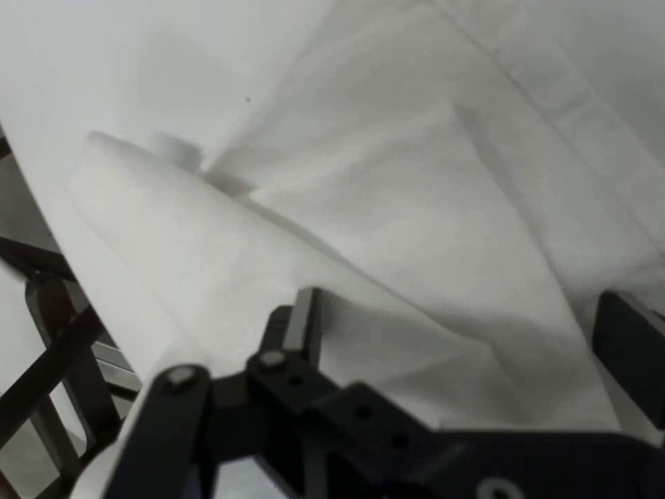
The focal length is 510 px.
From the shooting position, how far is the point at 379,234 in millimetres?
155

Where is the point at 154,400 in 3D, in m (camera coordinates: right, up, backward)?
(-0.035, -0.030, -0.102)

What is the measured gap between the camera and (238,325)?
0.172 meters

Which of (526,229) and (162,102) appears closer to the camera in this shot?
(526,229)

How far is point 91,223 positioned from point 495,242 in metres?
0.126

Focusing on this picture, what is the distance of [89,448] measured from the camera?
929 millimetres

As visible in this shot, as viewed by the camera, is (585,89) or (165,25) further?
(165,25)

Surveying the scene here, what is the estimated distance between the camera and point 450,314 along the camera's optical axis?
0.161 metres

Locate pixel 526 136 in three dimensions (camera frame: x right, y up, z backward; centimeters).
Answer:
(5.2, 3.0, -13.3)

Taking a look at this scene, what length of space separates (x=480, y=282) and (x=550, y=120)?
5.0 cm

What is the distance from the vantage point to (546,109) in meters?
0.129

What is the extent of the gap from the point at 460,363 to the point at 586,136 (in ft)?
0.254

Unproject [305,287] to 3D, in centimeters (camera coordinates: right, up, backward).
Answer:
(-0.8, -1.2, -15.4)

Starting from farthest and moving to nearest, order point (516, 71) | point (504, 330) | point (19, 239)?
point (19, 239) > point (504, 330) > point (516, 71)

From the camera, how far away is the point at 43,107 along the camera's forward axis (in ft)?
0.620

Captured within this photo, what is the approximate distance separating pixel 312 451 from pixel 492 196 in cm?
8.3

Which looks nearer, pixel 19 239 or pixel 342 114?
pixel 342 114

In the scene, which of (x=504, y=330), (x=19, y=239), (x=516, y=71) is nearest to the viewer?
(x=516, y=71)

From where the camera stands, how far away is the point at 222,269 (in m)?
0.163

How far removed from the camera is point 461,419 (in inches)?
6.66

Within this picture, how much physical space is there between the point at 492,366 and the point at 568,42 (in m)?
0.097

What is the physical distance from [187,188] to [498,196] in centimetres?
9.1

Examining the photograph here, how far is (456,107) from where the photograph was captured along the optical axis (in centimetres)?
13.4
